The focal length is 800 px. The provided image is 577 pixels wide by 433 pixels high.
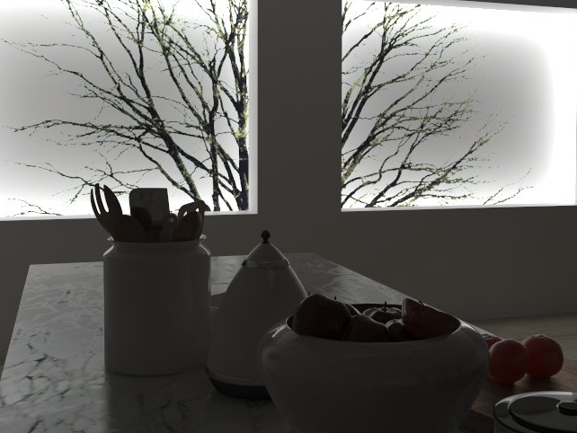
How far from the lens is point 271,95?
14.5 feet

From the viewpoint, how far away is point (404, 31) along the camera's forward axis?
503cm

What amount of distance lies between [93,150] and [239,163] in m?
0.84

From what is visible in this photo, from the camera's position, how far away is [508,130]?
5291mm

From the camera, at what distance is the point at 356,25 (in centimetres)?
494

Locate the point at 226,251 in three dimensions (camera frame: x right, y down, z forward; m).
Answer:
(-0.34, 0.19, 4.43)

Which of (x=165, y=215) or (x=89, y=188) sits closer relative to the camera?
(x=165, y=215)

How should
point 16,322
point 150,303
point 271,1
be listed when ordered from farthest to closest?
point 271,1, point 16,322, point 150,303

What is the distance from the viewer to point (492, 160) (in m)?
5.28

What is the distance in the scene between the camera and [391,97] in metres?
5.05

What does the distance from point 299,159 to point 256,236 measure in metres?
0.50

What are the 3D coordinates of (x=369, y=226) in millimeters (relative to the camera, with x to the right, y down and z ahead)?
(476, 60, 4647)

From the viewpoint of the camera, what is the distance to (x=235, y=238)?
175 inches

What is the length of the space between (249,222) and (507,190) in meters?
1.93

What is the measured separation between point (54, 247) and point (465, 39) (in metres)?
2.87

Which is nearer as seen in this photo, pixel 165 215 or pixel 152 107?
pixel 165 215

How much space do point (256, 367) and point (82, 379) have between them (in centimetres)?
31

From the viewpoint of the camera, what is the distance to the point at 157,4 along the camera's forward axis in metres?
4.61

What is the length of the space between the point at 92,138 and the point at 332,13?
1.53m

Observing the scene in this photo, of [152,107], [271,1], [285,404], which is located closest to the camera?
[285,404]

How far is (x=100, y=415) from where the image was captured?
111 centimetres

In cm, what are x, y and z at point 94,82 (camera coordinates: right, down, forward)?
(-109, -76, 456)

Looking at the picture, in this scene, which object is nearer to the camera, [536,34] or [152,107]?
[152,107]
